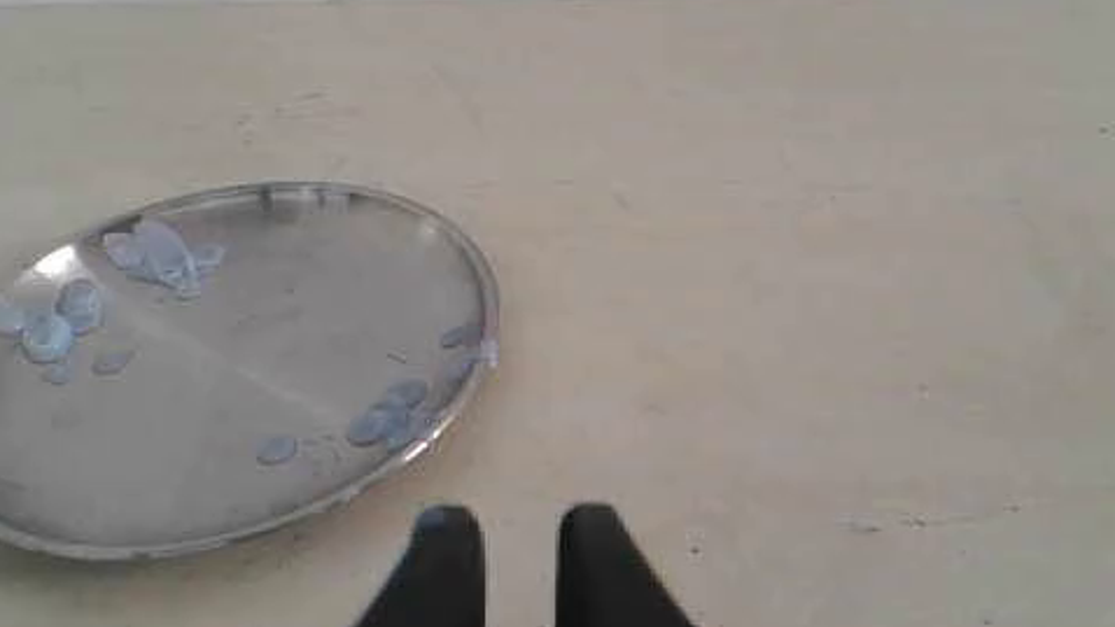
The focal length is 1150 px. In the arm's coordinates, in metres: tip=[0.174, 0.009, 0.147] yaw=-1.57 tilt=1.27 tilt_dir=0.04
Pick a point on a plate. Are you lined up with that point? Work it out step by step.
Plate: pixel (208, 360)
Going straight down, the gripper lands: below the image
Error right in the image ≈ -0.130 m
Error up in the image ≈ 0.230 m
Image right, in the arm's axes = (cos(yaw), sin(yaw)) = (cos(-1.57), sin(-1.57)) = (0.001, -1.000)
Image up, in the arm's axes = (-sin(yaw), cos(yaw)) = (1.000, 0.001)
Move = error right · image right + error up · image up = -0.130 · (0.001, -1.000) + 0.230 · (1.000, 0.001) = (0.230, 0.130) m
Goal = tip + move = (0.174, 0.009) + (0.230, 0.130) = (0.404, 0.139) m
Length of the move = √(0.230² + 0.130²) = 0.264 m
Lined up (within 0.02 m)? 0.264 ≥ 0.02, so no
